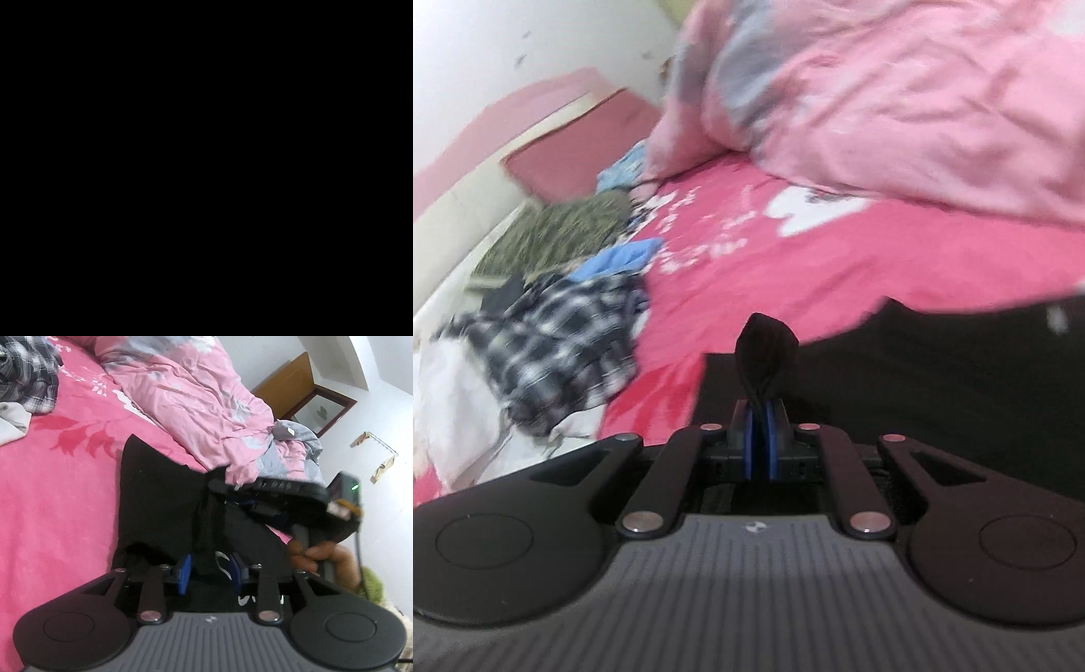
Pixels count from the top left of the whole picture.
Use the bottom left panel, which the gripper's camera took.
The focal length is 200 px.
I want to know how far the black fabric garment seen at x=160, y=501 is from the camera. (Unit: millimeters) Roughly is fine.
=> 228
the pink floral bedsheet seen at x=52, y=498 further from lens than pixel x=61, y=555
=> Yes.
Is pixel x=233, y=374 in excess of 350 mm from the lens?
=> Yes.
